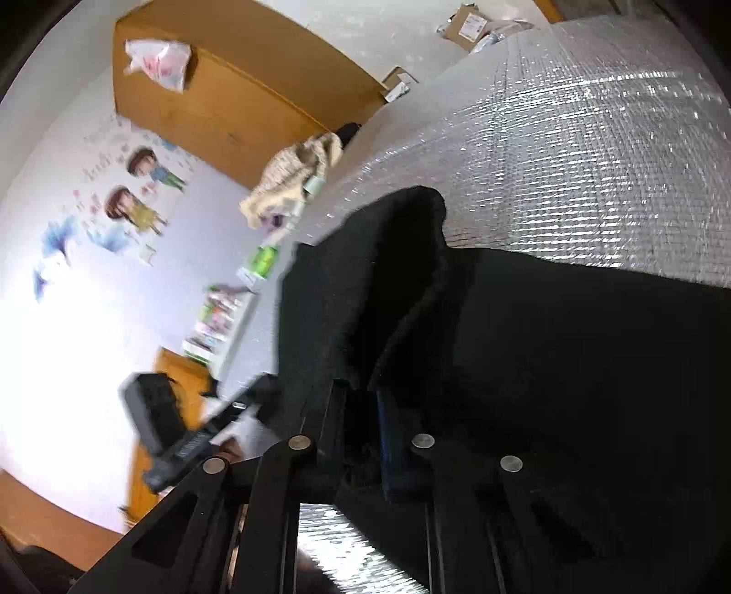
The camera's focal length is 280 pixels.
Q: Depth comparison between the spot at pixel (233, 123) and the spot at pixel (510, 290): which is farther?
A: The spot at pixel (233, 123)
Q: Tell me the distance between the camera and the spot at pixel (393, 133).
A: Roughly 37.2 centimetres
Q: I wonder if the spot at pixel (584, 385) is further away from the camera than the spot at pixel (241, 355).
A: No
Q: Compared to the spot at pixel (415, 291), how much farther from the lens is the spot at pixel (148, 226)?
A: Roughly 105.4 centimetres
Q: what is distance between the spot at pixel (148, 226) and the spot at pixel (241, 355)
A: Roughly 139.3 centimetres
